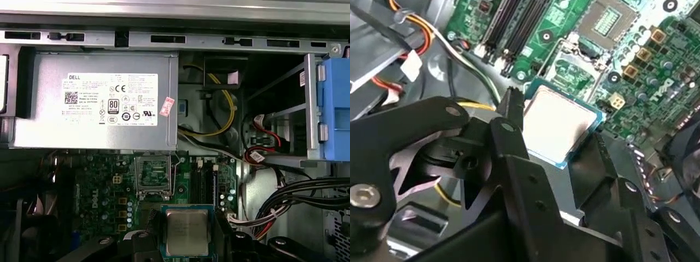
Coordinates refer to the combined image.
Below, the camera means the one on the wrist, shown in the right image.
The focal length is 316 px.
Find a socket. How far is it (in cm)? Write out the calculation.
Location: (608, 18)
Endpoints: (589, 9), (625, 32)
Apparent size = √((625 − 589)² + (32 − 9)²) = 43 px
Real size ≈ 3.7 cm
Distance from the camera = focal length × real size / apparent size = 316 × 3.7 / 43 = 27.2 cm
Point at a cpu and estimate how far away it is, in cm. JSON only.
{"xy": [560, 122], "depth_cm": 14.8}
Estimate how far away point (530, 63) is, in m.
0.295
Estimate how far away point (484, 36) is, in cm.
26.9
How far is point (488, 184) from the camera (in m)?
0.095
